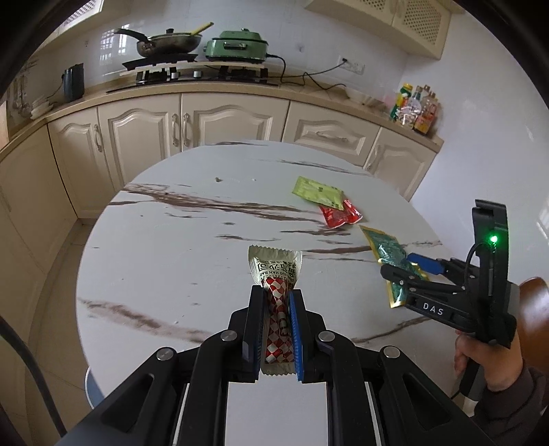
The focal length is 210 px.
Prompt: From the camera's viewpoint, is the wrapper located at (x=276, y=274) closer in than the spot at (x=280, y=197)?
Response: yes

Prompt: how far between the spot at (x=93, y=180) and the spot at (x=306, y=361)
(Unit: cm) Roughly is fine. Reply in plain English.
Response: Straight-line distance, the spot at (x=93, y=180) to the spot at (x=306, y=361): 122 cm.

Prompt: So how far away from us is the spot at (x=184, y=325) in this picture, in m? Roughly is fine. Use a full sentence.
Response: From where the picture was taken, the spot at (x=184, y=325) is about 0.18 m away.

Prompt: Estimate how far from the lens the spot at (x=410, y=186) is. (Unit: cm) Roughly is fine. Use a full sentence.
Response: The camera sees the spot at (x=410, y=186) at a depth of 100 cm.

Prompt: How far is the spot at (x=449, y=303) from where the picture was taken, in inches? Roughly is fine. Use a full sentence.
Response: Seen from the camera, the spot at (x=449, y=303) lies at a depth of 6 in.

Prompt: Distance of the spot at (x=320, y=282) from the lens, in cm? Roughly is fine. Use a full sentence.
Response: The distance from the camera to the spot at (x=320, y=282) is 23 cm.

